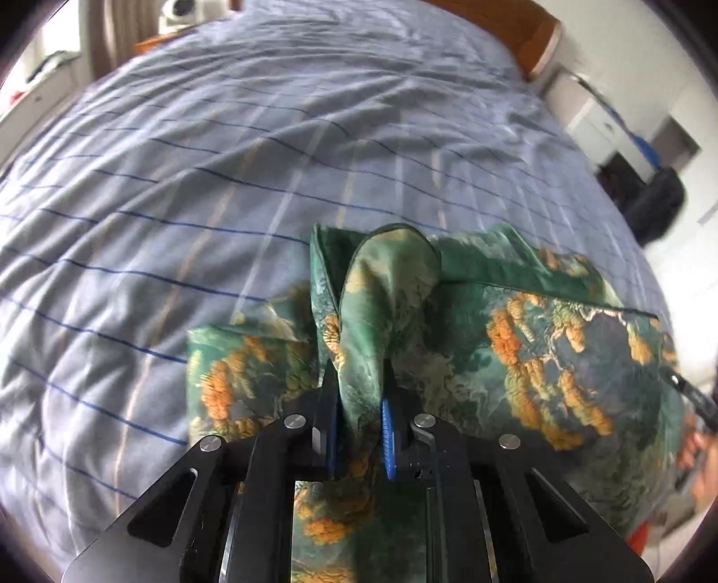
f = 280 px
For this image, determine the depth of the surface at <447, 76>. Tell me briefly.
I'd estimate 55.1 centimeters.
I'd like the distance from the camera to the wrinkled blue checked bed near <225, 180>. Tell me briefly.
Roughly 20.5 centimeters.
